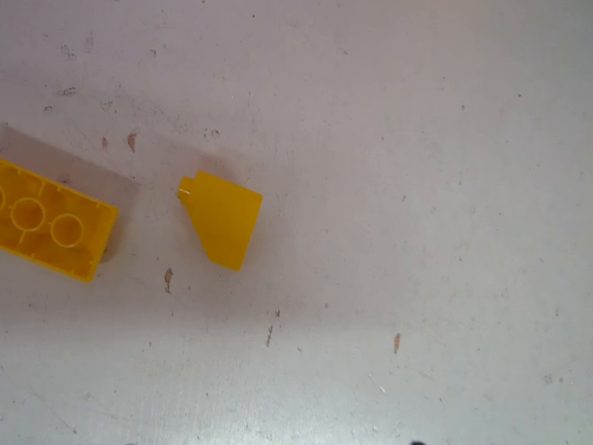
width of the sloped yellow brick @ (x=222, y=218)? Reply in plain English.
=> The real-world width of the sloped yellow brick @ (x=222, y=218) is close to 2.8 centimeters.
distance from the sloped yellow brick @ (x=222, y=218) to the long yellow brick @ (x=22, y=211)? Reply in plain English.
=> A straight line from the sloped yellow brick @ (x=222, y=218) to the long yellow brick @ (x=22, y=211) would be 8.1 centimeters long.
